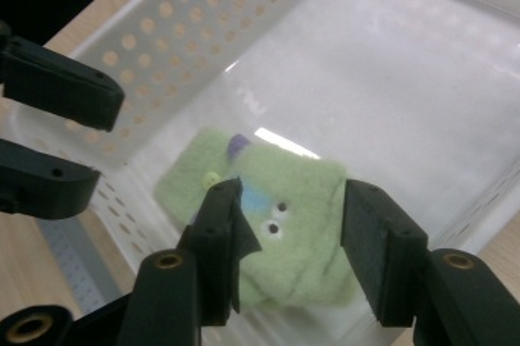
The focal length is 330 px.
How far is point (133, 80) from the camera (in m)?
0.218
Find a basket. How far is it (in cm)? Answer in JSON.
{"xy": [423, 90], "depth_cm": 20.9}
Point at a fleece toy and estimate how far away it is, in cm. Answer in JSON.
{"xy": [295, 275], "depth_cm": 14.4}
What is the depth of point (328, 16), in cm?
25.3
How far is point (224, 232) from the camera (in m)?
0.073
